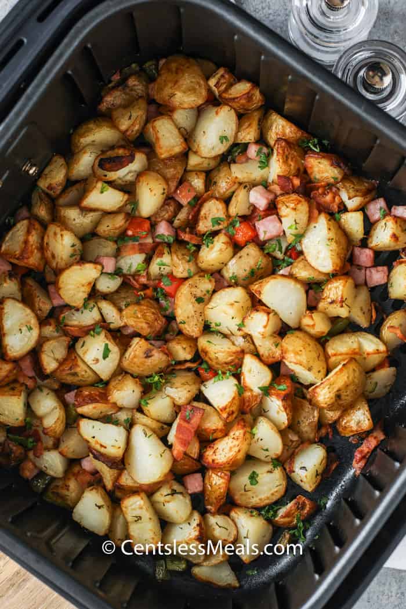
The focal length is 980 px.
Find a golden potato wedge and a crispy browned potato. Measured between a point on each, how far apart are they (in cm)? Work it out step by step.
Golden potato wedge: at (193, 304), depth ≈ 57.2 cm
Crispy browned potato: at (181, 83), depth ≈ 55.6 cm
Difference across the image ≈ 12.6 cm
Depth difference = 57.2 - 55.6 = 1.6 cm
Total distance = √(difference across the image² + depth difference²) = √(12.6² + 1.6²) = 12.7 cm
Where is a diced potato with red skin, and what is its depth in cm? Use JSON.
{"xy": [229, 449], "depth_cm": 55.8}
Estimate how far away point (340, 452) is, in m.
0.588
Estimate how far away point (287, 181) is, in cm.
56.3
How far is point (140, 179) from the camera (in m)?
0.566
